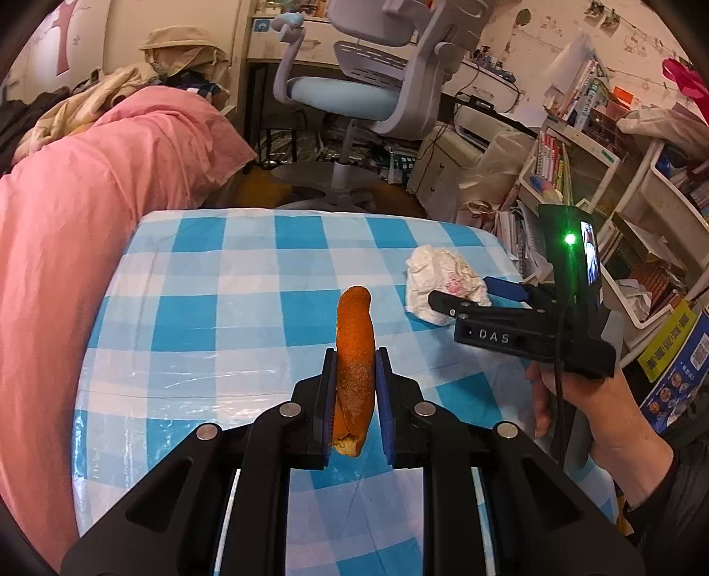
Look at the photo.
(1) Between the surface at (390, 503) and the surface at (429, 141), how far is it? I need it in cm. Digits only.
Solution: 130.4
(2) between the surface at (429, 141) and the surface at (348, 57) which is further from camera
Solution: surface at (429, 141)
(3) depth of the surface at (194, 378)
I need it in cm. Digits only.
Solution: 16.4
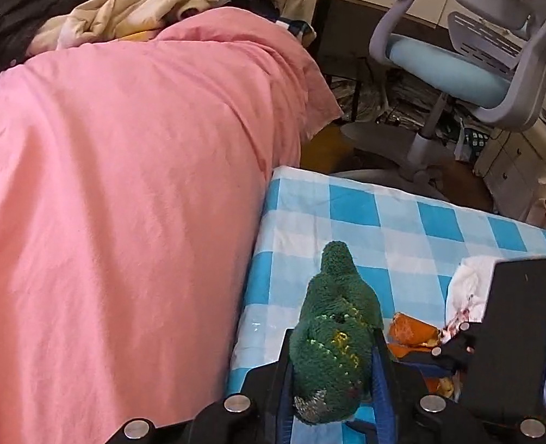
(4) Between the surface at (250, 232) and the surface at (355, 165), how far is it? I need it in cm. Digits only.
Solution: 93.0
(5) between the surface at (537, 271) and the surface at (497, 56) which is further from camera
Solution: surface at (497, 56)
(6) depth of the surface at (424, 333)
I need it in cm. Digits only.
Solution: 23.8
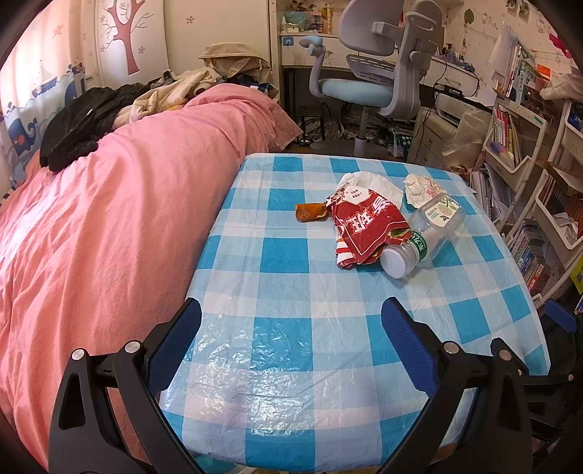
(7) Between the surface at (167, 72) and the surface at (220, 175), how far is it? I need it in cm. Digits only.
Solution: 100.1
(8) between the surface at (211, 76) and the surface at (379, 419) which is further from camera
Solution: surface at (211, 76)
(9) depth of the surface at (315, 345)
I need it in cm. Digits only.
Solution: 19.0
